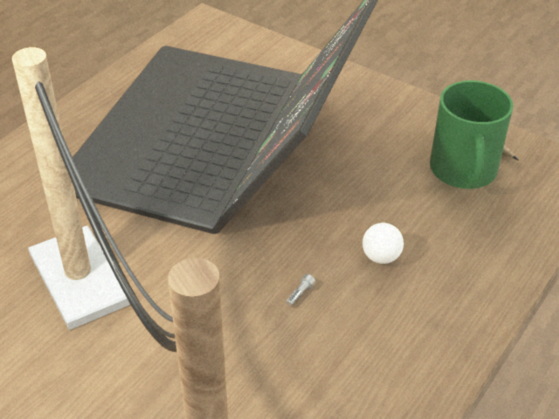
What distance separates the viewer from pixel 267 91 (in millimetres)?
1135

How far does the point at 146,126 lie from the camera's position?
3.553 ft

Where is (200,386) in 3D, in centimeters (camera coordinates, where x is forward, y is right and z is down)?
(56.3, -5.1, 11.3)

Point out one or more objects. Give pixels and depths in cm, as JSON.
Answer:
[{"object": "bolt", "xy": [301, 288], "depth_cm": 89.5}, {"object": "ball", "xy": [383, 243], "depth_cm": 90.6}]

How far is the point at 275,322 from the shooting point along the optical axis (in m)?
0.878

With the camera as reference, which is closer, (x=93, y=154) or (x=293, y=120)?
(x=293, y=120)

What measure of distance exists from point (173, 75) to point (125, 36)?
1.319m

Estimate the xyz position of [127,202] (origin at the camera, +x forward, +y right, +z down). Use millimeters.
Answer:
(985, -171, -8)

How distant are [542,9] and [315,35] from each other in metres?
0.674

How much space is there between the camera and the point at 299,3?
100.02 inches

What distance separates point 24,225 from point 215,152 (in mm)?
236

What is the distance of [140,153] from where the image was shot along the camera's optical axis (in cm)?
104.6

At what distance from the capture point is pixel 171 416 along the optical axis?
0.798 m

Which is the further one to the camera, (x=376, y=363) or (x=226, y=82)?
(x=226, y=82)

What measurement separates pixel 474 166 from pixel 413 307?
6.99 inches

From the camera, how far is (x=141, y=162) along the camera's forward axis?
103.3cm

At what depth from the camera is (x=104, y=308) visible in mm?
874

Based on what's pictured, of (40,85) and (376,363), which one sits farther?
(376,363)
